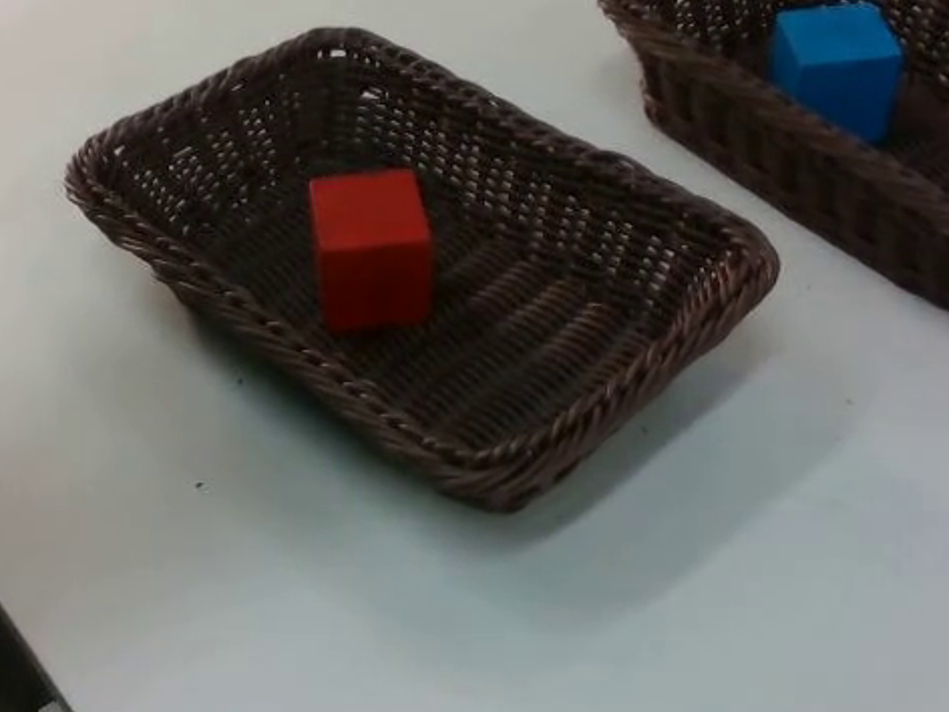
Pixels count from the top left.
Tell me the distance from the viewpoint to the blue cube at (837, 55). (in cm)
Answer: 59.9
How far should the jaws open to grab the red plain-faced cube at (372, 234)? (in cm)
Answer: 4.9
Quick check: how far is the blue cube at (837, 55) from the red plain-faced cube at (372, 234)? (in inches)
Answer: 10.1
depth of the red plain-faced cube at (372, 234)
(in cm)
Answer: 53.0
